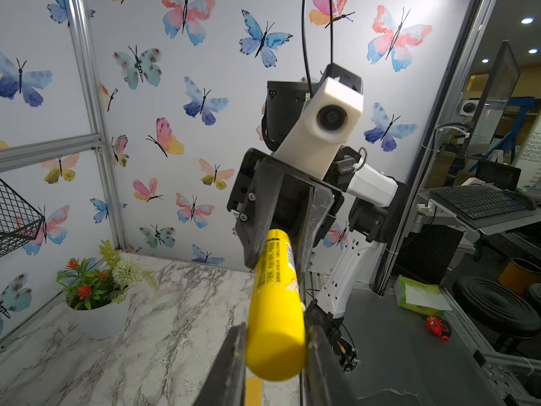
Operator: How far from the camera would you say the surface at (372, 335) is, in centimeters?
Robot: 68.5 centimeters or so.
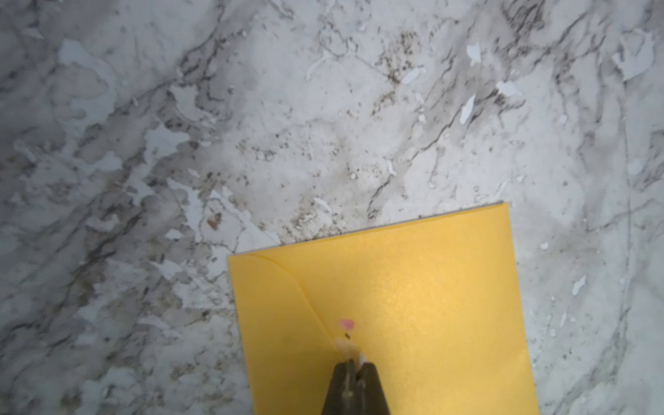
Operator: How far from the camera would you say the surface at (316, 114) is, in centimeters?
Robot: 9.9 centimeters or so.
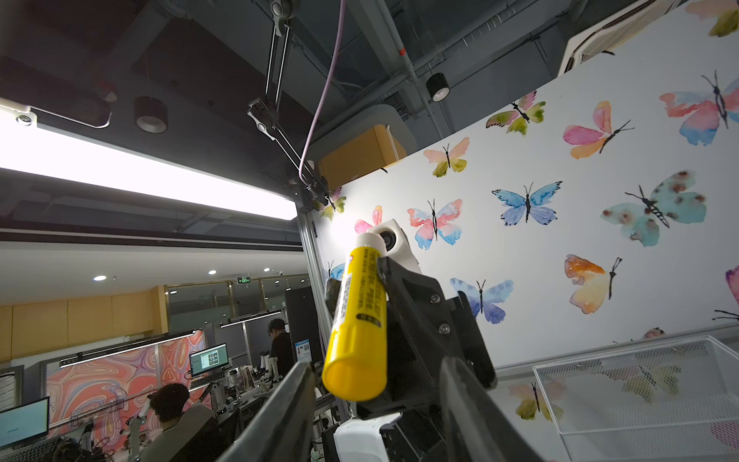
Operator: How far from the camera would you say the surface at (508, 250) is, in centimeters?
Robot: 60.8 centimeters or so.
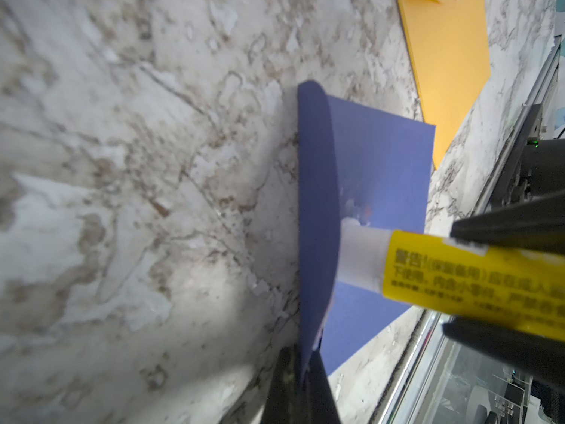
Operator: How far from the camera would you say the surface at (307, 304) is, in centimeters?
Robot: 9.1 centimeters or so.
